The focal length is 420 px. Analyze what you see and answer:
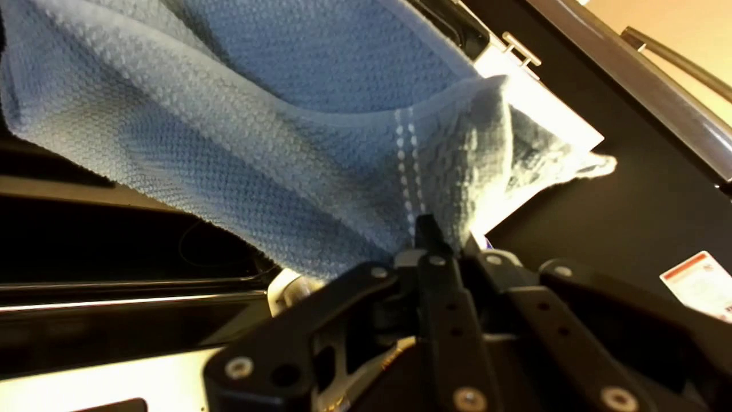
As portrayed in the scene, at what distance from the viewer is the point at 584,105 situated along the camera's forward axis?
3.334 ft

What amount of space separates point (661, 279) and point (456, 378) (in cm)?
102.7

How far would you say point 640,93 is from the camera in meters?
0.94

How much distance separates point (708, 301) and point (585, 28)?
672mm

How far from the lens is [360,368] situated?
0.12 metres

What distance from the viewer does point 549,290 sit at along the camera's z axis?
10.7 centimetres

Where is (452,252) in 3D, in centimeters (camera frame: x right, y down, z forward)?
(2.9, 1.5, 14.3)

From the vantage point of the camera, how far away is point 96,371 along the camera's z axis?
47.5cm

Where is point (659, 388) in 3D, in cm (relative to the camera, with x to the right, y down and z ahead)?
(5.6, 3.5, 8.1)

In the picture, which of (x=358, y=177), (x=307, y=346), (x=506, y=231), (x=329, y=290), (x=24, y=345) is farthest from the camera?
(x=506, y=231)

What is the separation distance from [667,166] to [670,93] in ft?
0.52

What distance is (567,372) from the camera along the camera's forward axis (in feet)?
0.25

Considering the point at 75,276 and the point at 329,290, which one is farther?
the point at 75,276

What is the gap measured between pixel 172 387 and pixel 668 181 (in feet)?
3.27

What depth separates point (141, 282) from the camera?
0.60 metres

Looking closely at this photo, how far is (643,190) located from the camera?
0.93 m

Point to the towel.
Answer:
(257,143)

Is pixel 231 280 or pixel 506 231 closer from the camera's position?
pixel 231 280
